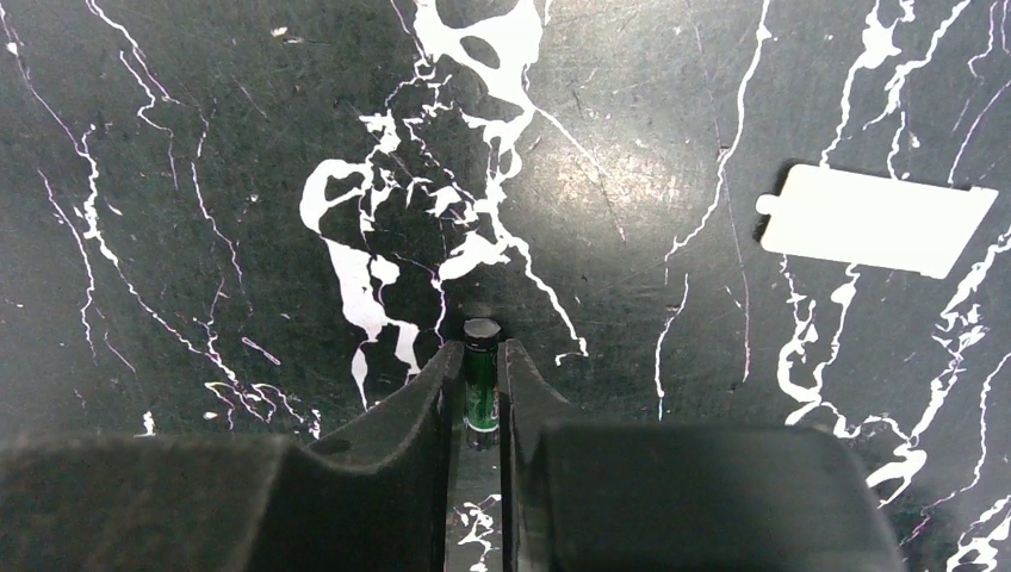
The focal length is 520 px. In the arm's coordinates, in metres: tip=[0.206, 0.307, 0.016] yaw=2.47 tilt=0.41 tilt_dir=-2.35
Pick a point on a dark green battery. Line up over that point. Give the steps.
Dark green battery: pixel (482, 379)
Spot straight below the gripper: (479, 352)
Offset right in the picture ~ 0.001 m
Offset up in the picture ~ -0.006 m
Picture right, in the arm's axes = (cos(yaw), sin(yaw)) = (cos(2.47), sin(2.47)) = (-0.783, 0.622)
Picture up, in the arm's axes = (-sin(yaw), cos(yaw)) = (-0.622, -0.783)
Move = offset right * picture right + offset up * picture up = 0.001 * (-0.783, 0.622) + (-0.006) * (-0.622, -0.783) = (0.003, 0.005) m
Target = tip + move = (0.206, 0.307) + (0.003, 0.005) = (0.209, 0.312) m
Length of the move = sqrt(0.003**2 + 0.005**2) = 0.006 m
Lined up to begin with (within 0.02 m)? 0.006 < 0.02, so yes
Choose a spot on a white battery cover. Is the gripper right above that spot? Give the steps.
White battery cover: pixel (876, 219)
Spot straight below the gripper: (479, 352)
Offset right in the picture ~ 0.110 m
Offset up in the picture ~ 0.037 m
Picture right, in the arm's axes = (cos(yaw), sin(yaw)) = (cos(2.47), sin(2.47)) = (-0.783, 0.622)
Picture up, in the arm's axes = (-sin(yaw), cos(yaw)) = (-0.622, -0.783)
Move = offset right * picture right + offset up * picture up = 0.110 * (-0.783, 0.622) + 0.037 * (-0.622, -0.783) = (-0.109, 0.039) m
Target = tip + move = (0.206, 0.307) + (-0.109, 0.039) = (0.097, 0.346) m
Length of the move = sqrt((-0.109)**2 + 0.039**2) = 0.116 m
Lined up (within 0.02 m)? 0.116 >= 0.02, so no
